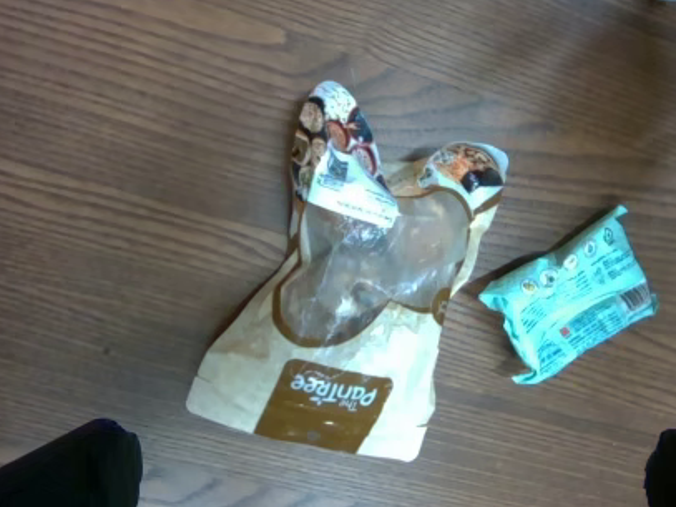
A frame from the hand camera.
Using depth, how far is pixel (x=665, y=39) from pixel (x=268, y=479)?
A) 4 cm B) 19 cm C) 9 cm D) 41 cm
D
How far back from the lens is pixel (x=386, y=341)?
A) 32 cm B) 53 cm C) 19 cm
A
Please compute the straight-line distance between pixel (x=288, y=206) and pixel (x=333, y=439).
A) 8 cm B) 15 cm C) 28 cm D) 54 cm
B
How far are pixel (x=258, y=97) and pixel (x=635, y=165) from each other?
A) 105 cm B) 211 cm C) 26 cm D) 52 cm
C
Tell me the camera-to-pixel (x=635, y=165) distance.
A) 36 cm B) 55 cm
A
